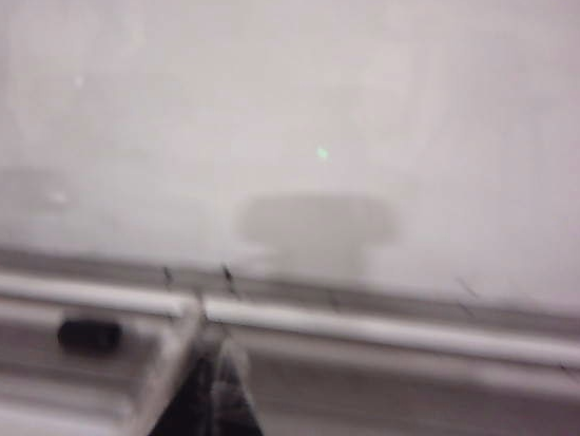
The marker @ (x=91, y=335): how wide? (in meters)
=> 0.022
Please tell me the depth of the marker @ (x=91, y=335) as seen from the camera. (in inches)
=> 11.2
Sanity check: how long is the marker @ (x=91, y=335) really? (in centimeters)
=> 3.8
